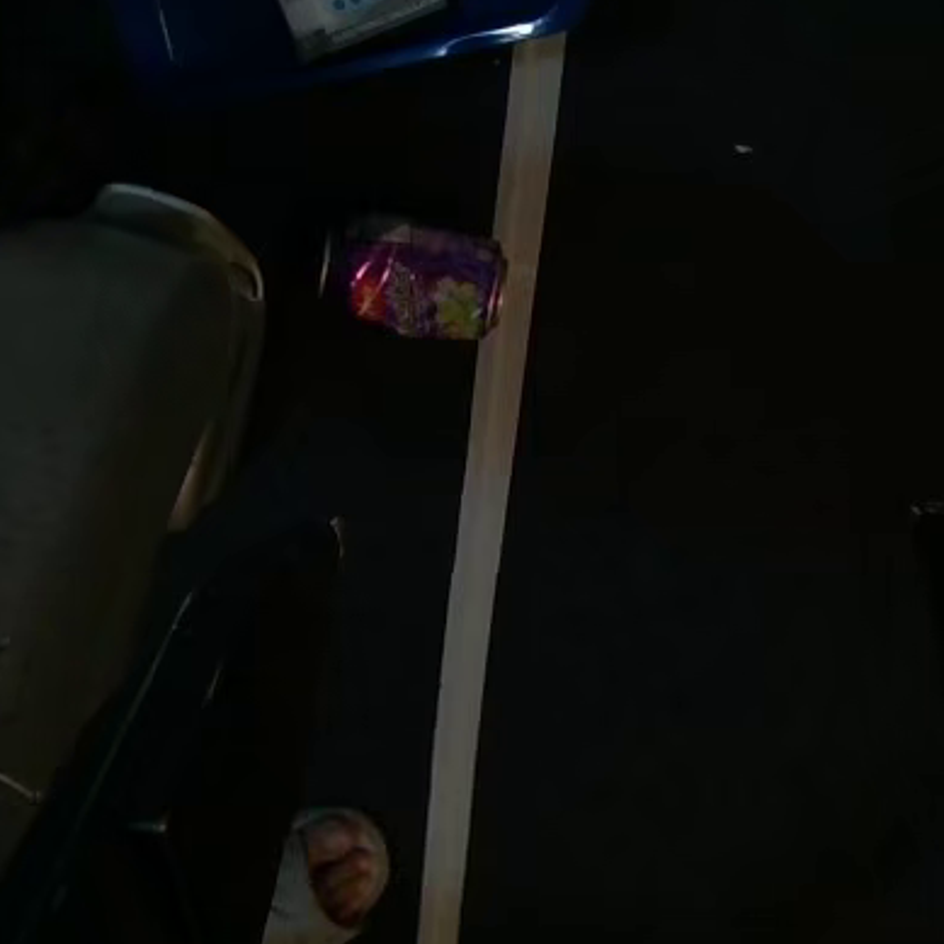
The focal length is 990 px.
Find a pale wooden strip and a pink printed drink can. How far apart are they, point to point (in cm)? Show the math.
Pale wooden strip: pixel (488, 455), depth: about 56.7 cm
Pink printed drink can: pixel (416, 277), depth: about 49.3 cm
Offset in the image plane: about 10.1 cm
Depth offset = 56.7 - 49.3 = 7.4 cm
Distance = sqrt(offset in the image plane^2 + depth offset^2) = sqrt(10.1^2 + 7.4^2) = 12.5 cm
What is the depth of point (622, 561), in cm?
60.0
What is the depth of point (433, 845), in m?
0.63
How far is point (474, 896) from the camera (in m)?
0.65
